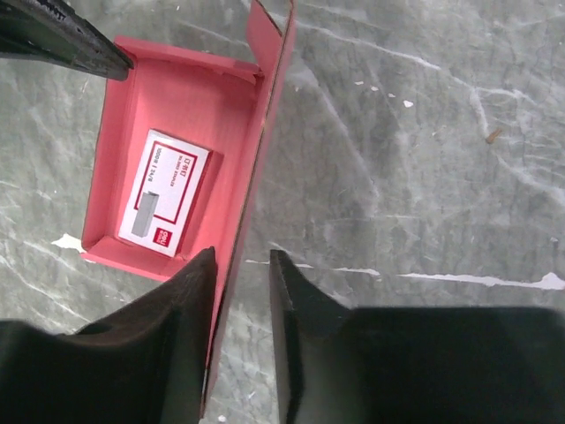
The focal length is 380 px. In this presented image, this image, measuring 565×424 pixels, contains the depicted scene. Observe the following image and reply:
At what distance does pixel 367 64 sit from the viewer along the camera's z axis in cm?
21.9

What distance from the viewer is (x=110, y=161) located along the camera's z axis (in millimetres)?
224

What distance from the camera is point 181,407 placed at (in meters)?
0.083

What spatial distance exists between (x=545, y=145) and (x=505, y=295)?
0.090 meters

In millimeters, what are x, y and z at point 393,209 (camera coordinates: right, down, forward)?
(65, -1, 232)

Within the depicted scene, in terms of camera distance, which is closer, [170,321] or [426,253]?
[170,321]

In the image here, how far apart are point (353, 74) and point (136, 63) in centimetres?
12.8

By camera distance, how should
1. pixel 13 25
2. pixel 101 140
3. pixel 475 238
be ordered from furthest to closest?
pixel 475 238 → pixel 101 140 → pixel 13 25

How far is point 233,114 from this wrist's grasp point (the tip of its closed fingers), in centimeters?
10.9

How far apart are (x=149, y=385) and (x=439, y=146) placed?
20.9 cm

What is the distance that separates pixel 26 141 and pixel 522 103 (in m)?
0.299

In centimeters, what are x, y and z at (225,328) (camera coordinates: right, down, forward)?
(-3.7, 7.4, 24.2)

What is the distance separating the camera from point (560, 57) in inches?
8.41

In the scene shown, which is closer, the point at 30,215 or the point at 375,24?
the point at 375,24

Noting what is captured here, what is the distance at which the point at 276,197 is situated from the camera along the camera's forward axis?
23.4 centimetres

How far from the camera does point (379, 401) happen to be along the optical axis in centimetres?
3.1

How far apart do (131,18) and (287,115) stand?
109 millimetres

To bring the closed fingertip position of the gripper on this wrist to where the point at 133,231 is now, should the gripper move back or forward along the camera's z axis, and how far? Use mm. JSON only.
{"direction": "forward", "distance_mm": 76}

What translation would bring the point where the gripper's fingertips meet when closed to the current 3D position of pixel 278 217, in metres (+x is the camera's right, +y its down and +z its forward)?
(0.013, -0.014, 0.088)

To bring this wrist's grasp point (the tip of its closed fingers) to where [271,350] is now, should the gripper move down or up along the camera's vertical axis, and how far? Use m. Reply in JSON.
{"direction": "down", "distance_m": 0.073}

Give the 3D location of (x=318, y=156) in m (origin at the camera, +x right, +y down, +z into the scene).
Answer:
(0.021, -0.033, 0.229)

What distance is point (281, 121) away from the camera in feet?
0.744

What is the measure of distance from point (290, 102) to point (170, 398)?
18.3cm

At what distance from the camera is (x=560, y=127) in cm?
22.0

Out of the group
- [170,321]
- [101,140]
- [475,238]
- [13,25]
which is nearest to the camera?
[170,321]

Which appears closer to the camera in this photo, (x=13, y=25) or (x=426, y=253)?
(x=13, y=25)

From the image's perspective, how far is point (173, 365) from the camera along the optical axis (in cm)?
7.5
